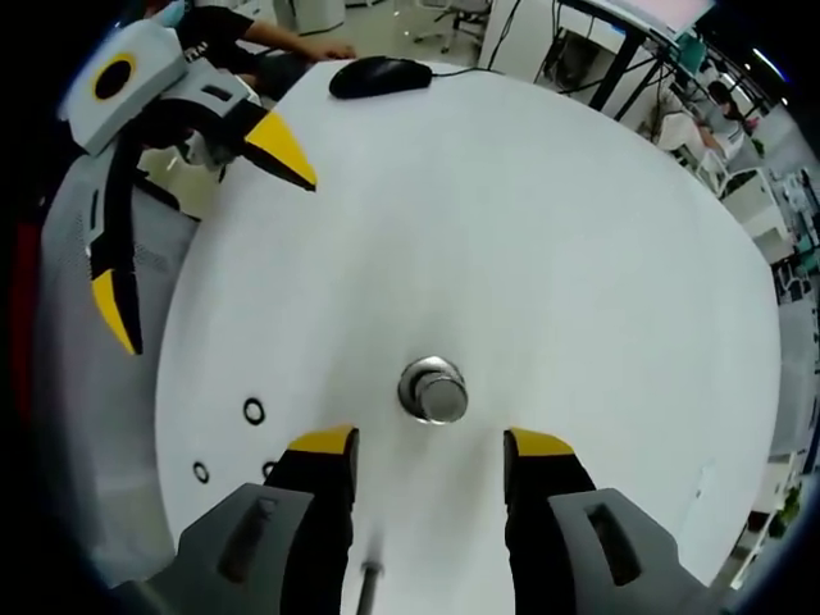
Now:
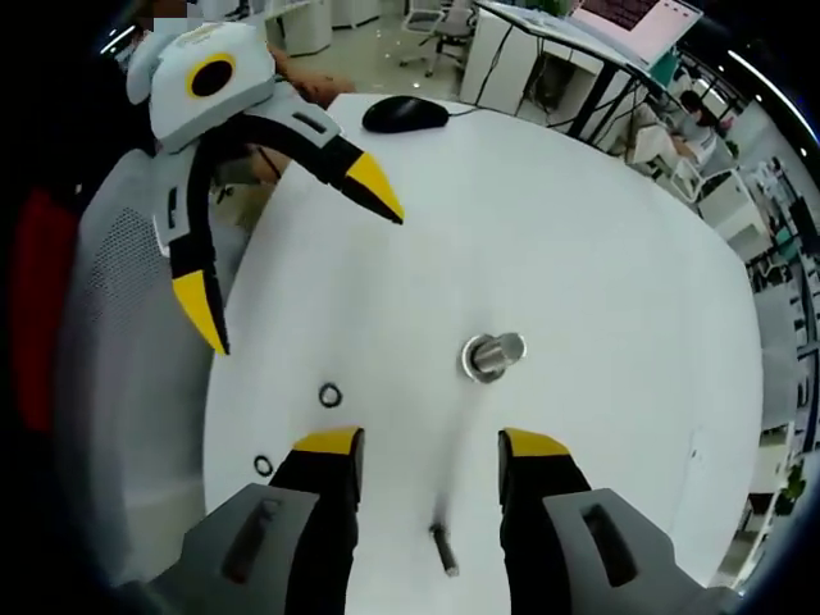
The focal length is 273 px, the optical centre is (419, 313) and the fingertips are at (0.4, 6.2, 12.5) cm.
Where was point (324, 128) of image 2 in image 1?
[230, 95]
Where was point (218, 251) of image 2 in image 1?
[146, 248]
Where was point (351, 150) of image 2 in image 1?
[257, 113]
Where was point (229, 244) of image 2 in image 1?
[176, 238]
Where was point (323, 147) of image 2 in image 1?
[225, 116]
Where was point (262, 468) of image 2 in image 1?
[200, 474]
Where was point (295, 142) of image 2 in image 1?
[203, 116]
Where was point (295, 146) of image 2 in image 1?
[203, 120]
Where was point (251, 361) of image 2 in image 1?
[188, 365]
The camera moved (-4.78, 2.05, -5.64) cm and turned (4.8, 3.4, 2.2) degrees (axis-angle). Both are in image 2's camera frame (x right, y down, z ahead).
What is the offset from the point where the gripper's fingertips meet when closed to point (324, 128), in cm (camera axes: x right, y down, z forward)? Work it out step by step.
Same point in image 1: (230, 95)
Lens distortion: too large to triangulate
Estimated depth ≈ 13.4 cm
Right of the camera ≈ -5.9 cm
Down from the camera ≈ -11.5 cm
Offset = (right, down, depth) − fingertips = (-5.9, -11.5, 13.4) − (0.4, 6.2, 12.5) = (-6.3, -17.7, 0.9) cm
Between the fingers? no
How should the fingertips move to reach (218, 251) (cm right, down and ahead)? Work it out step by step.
Same point in image 1: (146, 248)
Lens distortion: too large to triangulate
Estimated depth ≈ 20.6 cm
Right of the camera ≈ -19.5 cm
Down from the camera ≈ -6.0 cm
Offset = (right, down, depth) − fingertips = (-19.5, -6.0, 20.6) − (0.4, 6.2, 12.5) = (-19.9, -12.2, 8.1) cm
Between the fingers? no
